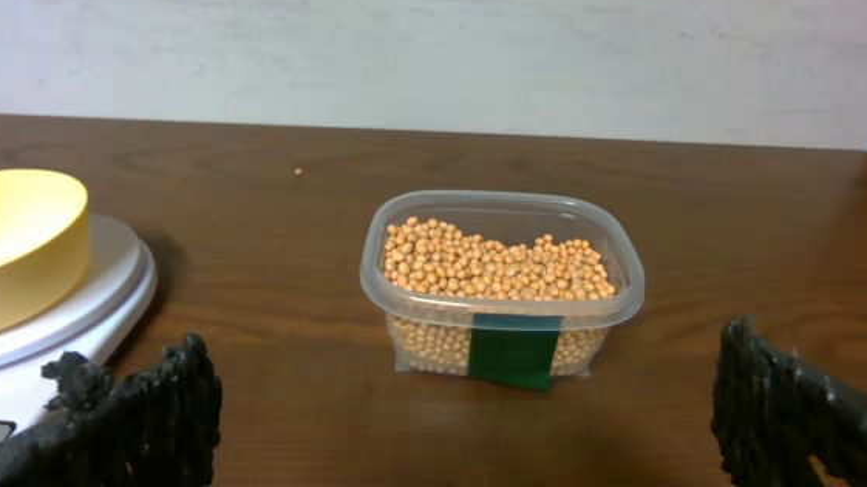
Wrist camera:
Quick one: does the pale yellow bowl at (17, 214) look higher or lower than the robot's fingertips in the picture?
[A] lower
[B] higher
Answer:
[B]
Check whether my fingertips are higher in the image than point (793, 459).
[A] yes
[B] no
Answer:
[A]
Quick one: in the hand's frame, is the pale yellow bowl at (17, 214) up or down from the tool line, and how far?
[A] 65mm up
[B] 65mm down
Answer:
[B]
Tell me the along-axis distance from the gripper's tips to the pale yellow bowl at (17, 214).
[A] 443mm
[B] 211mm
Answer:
[B]
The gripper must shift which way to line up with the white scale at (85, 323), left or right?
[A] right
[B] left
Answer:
[B]
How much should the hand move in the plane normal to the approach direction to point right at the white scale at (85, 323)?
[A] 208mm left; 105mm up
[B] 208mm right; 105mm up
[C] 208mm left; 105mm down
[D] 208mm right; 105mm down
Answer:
[C]
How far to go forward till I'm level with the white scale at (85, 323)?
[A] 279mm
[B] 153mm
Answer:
[B]
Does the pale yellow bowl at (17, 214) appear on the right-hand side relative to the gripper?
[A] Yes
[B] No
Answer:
[B]
